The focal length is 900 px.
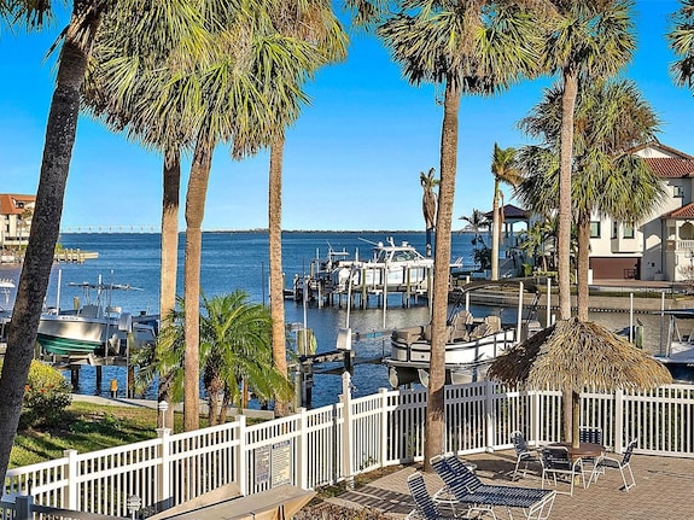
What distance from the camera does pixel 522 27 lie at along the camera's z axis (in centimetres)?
1470

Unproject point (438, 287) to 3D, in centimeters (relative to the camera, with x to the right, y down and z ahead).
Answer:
(150, 46, 1475)

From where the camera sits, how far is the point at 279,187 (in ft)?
55.3

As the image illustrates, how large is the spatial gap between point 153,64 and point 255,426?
5.00 metres

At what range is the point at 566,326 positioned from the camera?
44.2 feet

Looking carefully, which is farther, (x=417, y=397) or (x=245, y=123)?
(x=417, y=397)

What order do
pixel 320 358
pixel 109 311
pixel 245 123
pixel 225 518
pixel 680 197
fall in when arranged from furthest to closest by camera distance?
pixel 680 197 → pixel 109 311 → pixel 320 358 → pixel 245 123 → pixel 225 518

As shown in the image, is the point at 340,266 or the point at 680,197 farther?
the point at 340,266

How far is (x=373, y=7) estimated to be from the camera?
17.5m

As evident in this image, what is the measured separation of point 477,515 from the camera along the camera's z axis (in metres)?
11.8

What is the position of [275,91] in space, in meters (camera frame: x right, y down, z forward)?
(-1.03, -2.44, 13.02)

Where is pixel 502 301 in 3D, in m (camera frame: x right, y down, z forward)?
(10.71, 2.82, 61.87)

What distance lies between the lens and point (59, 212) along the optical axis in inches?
286

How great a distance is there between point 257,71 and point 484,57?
12.5 feet

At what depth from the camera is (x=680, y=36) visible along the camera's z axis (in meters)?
20.9

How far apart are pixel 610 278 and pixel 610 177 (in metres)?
45.4

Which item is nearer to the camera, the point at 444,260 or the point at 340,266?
the point at 444,260

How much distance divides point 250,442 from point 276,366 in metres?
4.23

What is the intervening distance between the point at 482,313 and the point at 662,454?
146ft

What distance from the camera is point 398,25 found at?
1490 cm

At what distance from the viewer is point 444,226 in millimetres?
14934

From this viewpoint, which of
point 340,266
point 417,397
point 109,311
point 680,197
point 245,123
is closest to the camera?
point 245,123

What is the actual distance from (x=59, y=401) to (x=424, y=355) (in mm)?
13061
